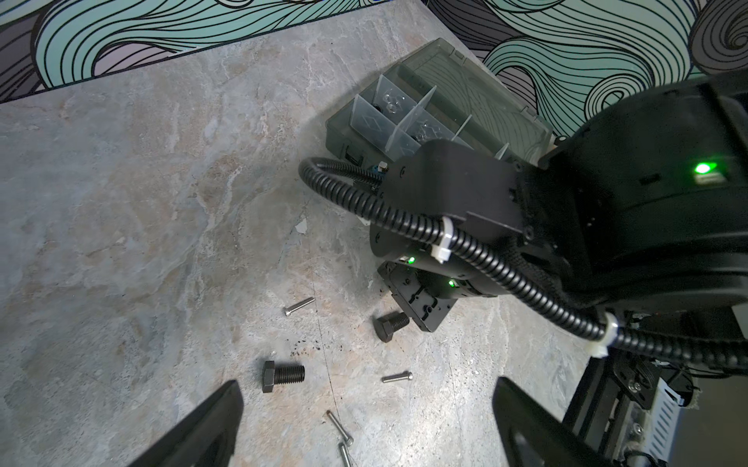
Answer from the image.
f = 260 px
A stop to keep the black bolt at (x=289, y=373) from being shoved away by the gripper should go on which side of the black bolt at (x=289, y=373), left or right, in the camera's view?
a) left
b) right

a

To push the black bolt at (x=289, y=373) toward the screw at (x=406, y=375), which side of the black bolt at (x=289, y=373) does my hand go on, right or left, from the camera's view?
a) left
b) right

a

